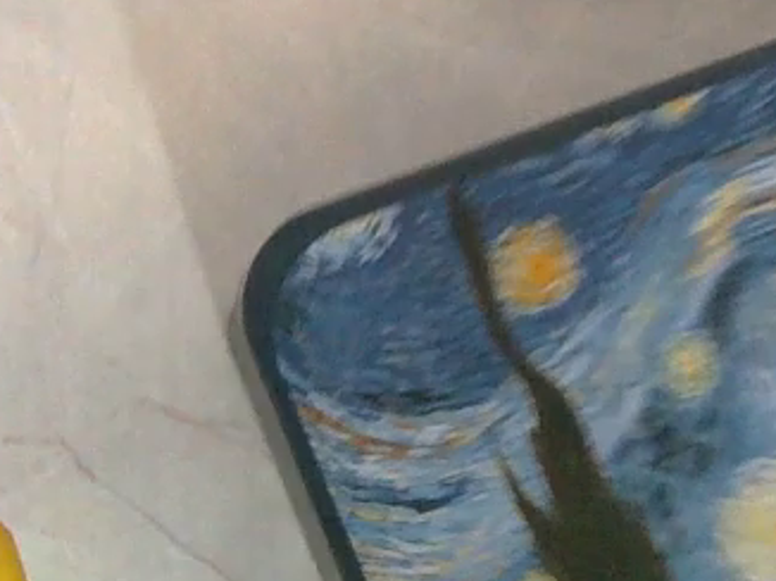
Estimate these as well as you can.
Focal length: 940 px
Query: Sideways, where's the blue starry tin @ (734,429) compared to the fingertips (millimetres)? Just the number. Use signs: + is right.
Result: +36
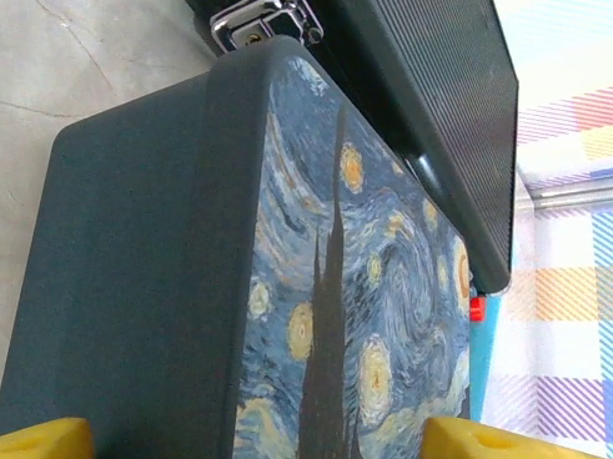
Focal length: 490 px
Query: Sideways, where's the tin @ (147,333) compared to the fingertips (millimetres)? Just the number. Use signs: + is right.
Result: -22
